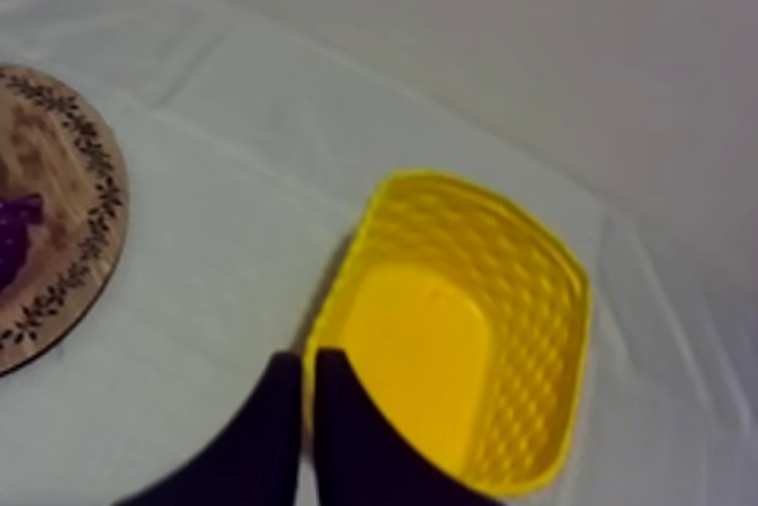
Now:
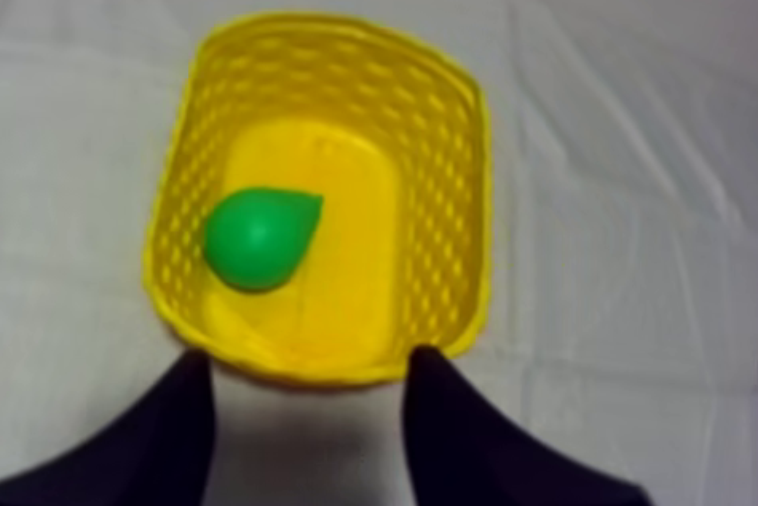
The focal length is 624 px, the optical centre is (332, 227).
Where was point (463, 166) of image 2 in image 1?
[559, 342]
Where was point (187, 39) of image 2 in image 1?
[340, 171]
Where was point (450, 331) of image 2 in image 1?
[524, 472]
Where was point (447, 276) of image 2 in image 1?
[528, 429]
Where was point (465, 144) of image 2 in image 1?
[563, 324]
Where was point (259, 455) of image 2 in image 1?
out of view
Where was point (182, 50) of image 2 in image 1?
[334, 179]
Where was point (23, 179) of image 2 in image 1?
[171, 244]
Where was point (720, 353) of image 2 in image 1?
out of view
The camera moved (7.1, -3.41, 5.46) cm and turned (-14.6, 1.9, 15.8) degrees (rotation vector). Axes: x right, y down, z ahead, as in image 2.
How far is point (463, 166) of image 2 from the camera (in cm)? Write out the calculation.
Match in image 1: (559, 342)
Lens distortion: too large to triangulate
Estimated depth ≈ 38.2 cm
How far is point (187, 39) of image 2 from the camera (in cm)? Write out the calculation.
Match in image 1: (340, 171)
Lens distortion: too large to triangulate
Estimated depth ≈ 46.7 cm
